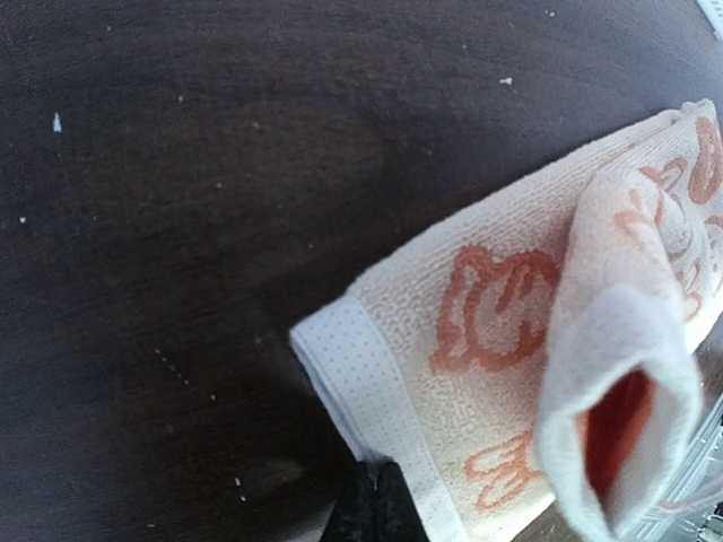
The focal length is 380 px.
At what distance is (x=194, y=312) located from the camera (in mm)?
76

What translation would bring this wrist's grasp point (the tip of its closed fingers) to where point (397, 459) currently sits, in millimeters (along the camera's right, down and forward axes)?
(6, -6, 0)

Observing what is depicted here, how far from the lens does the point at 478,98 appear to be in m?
0.099

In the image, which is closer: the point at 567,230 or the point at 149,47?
the point at 149,47

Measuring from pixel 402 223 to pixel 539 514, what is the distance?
0.137m

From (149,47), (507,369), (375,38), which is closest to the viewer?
(149,47)

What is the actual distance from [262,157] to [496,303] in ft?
0.229

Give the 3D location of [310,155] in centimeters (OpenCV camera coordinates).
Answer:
(-1.4, -2.9, 8.2)

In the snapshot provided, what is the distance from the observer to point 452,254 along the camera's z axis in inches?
3.57

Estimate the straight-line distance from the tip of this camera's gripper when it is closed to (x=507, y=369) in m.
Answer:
0.050

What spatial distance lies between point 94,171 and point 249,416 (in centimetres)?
6.5

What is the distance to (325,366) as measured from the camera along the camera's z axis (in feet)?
0.257

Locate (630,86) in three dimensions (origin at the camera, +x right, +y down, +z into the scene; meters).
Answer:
(0.124, -0.093, 0.135)

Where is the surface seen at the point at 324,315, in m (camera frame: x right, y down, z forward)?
(-0.010, 0.007, 0.078)

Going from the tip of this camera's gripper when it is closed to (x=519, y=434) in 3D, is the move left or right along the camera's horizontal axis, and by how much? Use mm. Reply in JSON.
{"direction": "right", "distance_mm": 49}

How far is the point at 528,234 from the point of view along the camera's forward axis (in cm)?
10.1

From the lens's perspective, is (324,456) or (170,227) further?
(324,456)

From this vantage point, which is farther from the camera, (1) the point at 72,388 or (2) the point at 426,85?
(2) the point at 426,85

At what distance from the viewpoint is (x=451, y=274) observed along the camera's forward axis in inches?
3.59

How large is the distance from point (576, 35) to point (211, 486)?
0.650 feet

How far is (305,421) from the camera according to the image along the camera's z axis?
0.089 meters

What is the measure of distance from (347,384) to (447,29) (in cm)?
10.0

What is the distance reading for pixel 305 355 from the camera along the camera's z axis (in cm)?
7.6

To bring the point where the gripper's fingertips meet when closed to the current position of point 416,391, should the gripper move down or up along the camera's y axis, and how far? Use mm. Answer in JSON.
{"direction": "up", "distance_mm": 26}

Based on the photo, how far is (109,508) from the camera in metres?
0.069

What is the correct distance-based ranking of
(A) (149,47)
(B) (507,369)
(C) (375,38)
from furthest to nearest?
(B) (507,369) → (C) (375,38) → (A) (149,47)
